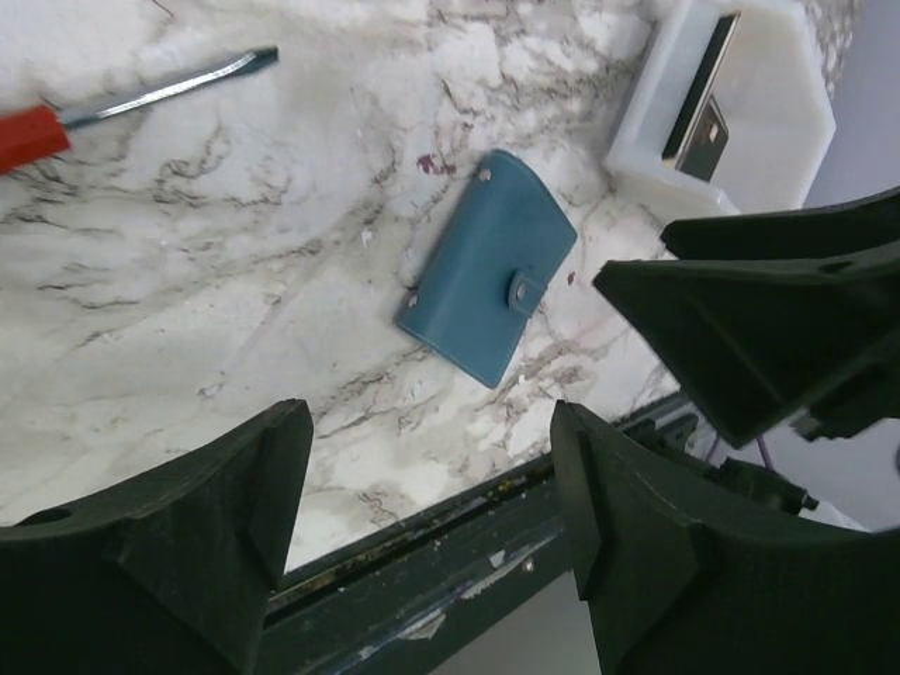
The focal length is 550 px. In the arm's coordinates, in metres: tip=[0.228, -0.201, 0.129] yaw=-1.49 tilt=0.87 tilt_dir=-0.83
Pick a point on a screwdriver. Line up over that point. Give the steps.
Screwdriver: pixel (35, 132)
Spot straight below the gripper: (247, 314)
Gap right in the image ≈ -0.058 m
Gap up in the image ≈ 0.071 m
Image right, in the arm's axes = (cos(yaw), sin(yaw)) = (cos(-1.49), sin(-1.49)) = (0.081, -0.997)
Image up, in the arm's axes = (-sin(yaw), cos(yaw)) = (0.997, 0.081)
Move = gap right * image right + gap up * image up = -0.058 * (0.081, -0.997) + 0.071 * (0.997, 0.081) = (0.066, 0.064) m
Target = tip + move = (0.228, -0.201) + (0.066, 0.064) = (0.294, -0.137) m
Length of the move = sqrt(0.066^2 + 0.064^2) = 0.092 m
Lined up to begin with (within 0.02 m)? 0.092 >= 0.02, so no
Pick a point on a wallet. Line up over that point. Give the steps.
Wallet: pixel (508, 239)
Spot straight below the gripper: (247, 314)
Gap right in the image ≈ 0.130 m
Gap up in the image ≈ 0.018 m
Image right, in the arm's axes = (cos(yaw), sin(yaw)) = (cos(-1.49), sin(-1.49)) = (0.081, -0.997)
Image up, in the arm's axes = (-sin(yaw), cos(yaw)) = (0.997, 0.081)
Move = gap right * image right + gap up * image up = 0.130 * (0.081, -0.997) + 0.018 * (0.997, 0.081) = (0.028, -0.128) m
Target = tip + move = (0.228, -0.201) + (0.028, -0.128) = (0.256, -0.329) m
Length of the move = sqrt(0.028^2 + (-0.128)^2) = 0.131 m
Lined up to begin with (within 0.02 m)? 0.131 >= 0.02, so no
